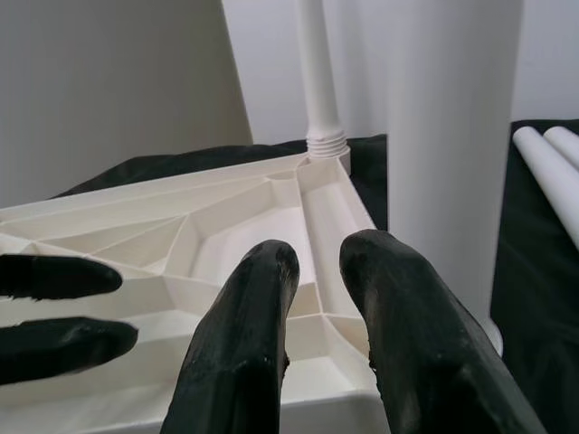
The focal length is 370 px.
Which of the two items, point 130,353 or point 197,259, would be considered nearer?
point 130,353

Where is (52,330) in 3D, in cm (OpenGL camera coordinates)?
(-9.9, -5.0, -15.4)

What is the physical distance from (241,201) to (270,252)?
27.3cm

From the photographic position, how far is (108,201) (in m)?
0.359

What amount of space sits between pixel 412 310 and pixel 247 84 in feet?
1.705

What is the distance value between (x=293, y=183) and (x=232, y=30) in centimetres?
28.3

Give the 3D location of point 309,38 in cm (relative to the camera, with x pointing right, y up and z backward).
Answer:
(2.4, 20.0, -42.2)

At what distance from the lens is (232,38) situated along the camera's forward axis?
0.518 m

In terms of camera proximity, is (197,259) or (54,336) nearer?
(54,336)

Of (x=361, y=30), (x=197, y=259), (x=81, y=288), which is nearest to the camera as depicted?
(x=81, y=288)

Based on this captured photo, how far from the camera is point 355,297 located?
0.092 m

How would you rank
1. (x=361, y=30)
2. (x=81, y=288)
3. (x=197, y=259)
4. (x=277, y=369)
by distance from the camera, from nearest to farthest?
(x=277, y=369)
(x=81, y=288)
(x=197, y=259)
(x=361, y=30)

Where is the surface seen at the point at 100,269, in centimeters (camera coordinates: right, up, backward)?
(-11.7, -3.6, -22.9)

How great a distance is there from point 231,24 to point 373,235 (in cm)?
50.8

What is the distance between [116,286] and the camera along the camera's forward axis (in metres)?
0.230

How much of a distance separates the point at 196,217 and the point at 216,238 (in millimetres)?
26

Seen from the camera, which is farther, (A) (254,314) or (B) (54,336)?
(B) (54,336)

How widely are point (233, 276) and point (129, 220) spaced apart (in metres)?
0.310

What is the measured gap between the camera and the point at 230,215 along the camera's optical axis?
35.0 centimetres

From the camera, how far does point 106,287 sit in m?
0.228

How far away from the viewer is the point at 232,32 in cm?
51.5

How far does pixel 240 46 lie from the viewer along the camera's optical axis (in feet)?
1.699

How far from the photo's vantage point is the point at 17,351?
146 mm
